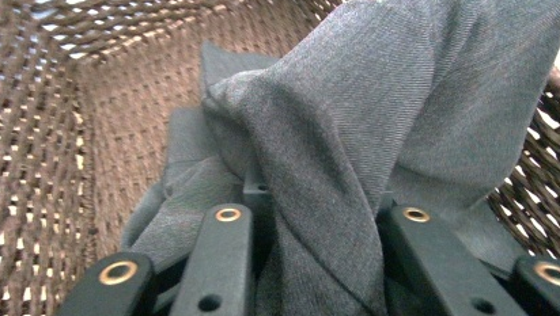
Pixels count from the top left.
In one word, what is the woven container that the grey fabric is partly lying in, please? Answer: Basket
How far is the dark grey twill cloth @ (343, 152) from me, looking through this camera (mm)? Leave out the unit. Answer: 74
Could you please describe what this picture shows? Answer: A robot gripper with black fingers is holding up part of a dark grey cloth over a brown woven basket.
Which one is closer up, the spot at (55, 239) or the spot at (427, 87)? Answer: spot at (427, 87)
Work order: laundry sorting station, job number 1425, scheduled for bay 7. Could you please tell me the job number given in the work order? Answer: The job number is 1425.
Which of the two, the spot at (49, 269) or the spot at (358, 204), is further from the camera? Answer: spot at (49, 269)
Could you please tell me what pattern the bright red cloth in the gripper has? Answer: The cloth is grey, not red.
